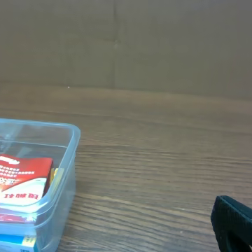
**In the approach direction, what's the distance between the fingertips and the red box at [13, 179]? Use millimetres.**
Approx. 133 millimetres.

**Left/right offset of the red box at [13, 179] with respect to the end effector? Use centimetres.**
For the red box at [13, 179]: 9.9 centimetres left.

